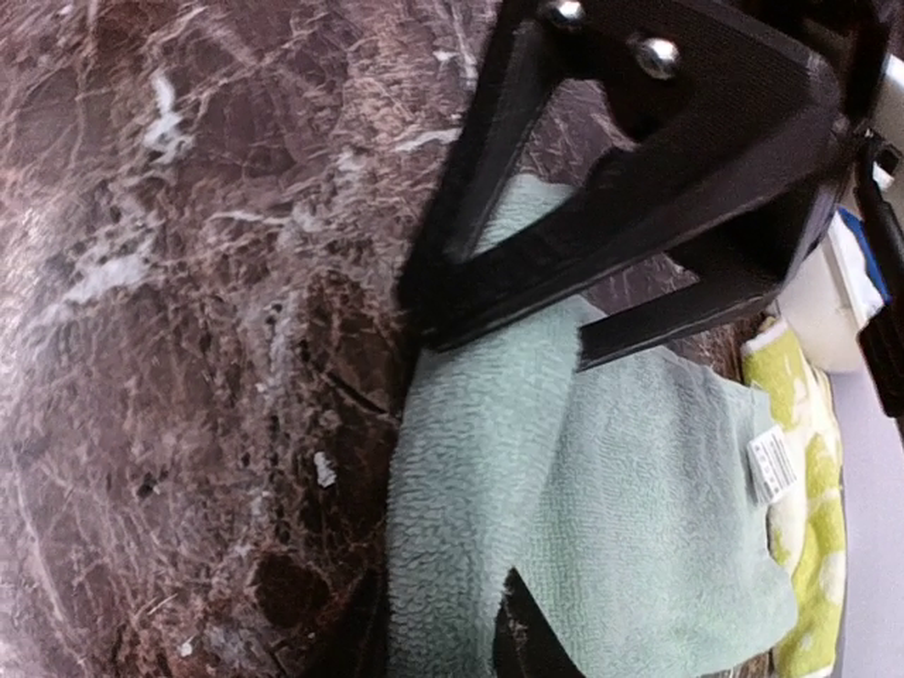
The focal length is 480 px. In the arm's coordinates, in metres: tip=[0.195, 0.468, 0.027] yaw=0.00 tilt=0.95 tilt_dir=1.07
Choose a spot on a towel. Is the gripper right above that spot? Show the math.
Towel: at (601, 480)
Where the gripper would land: (440, 585)
Gap right in the picture ~ 0.063 m
Gap up in the picture ~ 0.023 m
Picture right, in the arm's axes = (cos(yaw), sin(yaw)) = (cos(0.00), sin(0.00)) = (1.000, 0.000)
Picture up, in the arm's axes = (-sin(yaw), cos(yaw)) = (0.000, 1.000)
Move = gap right * picture right + gap up * picture up = 0.063 * (1.000, 0.000) + 0.023 * (0.000, 1.000) = (0.063, 0.023) m
Goal = tip + move = (0.195, 0.468) + (0.063, 0.023) = (0.258, 0.491) m
Distance to move = sqrt(0.063**2 + 0.023**2) = 0.067 m
Lined up (within 0.02 m)? 0.067 >= 0.02, so no
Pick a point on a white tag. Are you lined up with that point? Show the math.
White tag: at (773, 473)
Where the gripper would land: (440, 585)
Gap right in the picture ~ 0.186 m
Gap up in the picture ~ 0.020 m
Picture right, in the arm's axes = (cos(yaw), sin(yaw)) = (cos(0.00), sin(0.00)) = (1.000, 0.000)
Picture up, in the arm's axes = (-sin(yaw), cos(yaw)) = (0.000, 1.000)
Move = gap right * picture right + gap up * picture up = 0.186 * (1.000, 0.000) + 0.020 * (0.000, 1.000) = (0.186, 0.020) m
Goal = tip + move = (0.195, 0.468) + (0.186, 0.020) = (0.381, 0.488) m
Distance to move = sqrt(0.186**2 + 0.020**2) = 0.187 m
Lined up (within 0.02 m)? 0.187 >= 0.02, so no
